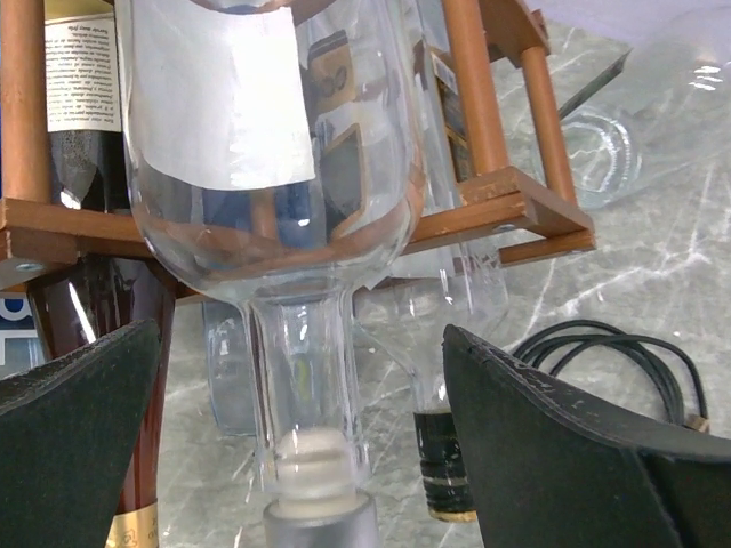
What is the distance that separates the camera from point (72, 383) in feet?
0.304

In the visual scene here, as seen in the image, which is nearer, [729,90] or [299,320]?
[299,320]

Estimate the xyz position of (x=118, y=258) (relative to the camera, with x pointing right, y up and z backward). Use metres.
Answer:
(-0.104, 0.006, -0.199)

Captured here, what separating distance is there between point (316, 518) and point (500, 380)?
6.5 cm

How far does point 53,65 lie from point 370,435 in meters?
0.307

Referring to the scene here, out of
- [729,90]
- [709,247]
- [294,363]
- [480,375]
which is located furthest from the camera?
[709,247]

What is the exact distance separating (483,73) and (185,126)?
0.108 metres

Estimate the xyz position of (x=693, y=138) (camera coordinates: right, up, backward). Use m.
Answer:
(0.221, 0.092, -0.353)

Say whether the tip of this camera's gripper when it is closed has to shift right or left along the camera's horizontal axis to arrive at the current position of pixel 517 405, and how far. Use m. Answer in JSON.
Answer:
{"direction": "right", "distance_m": 0.049}

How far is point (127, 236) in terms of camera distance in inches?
6.16

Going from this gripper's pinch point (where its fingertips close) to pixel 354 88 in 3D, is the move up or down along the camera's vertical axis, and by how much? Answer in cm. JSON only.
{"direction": "up", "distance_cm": 7.0}

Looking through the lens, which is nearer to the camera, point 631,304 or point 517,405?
point 517,405

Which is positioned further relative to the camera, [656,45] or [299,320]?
[656,45]

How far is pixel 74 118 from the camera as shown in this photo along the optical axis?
0.187 m

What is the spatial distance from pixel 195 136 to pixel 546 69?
0.704 feet

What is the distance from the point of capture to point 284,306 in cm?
14.2

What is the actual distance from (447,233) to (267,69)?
0.270ft

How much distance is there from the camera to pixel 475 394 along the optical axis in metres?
0.122

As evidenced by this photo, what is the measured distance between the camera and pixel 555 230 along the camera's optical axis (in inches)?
9.40

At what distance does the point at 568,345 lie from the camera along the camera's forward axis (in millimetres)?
426

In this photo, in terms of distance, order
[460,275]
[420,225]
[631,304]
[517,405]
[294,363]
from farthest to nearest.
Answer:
[631,304] > [460,275] > [420,225] > [294,363] > [517,405]

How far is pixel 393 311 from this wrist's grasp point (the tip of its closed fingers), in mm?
82

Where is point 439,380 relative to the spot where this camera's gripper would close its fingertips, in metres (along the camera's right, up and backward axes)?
(0.054, -0.031, -0.084)

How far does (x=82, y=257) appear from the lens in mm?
194

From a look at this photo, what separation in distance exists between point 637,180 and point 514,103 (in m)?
0.129

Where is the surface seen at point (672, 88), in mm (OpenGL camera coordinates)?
(190, 116, -324)

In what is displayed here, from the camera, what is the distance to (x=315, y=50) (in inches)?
5.40
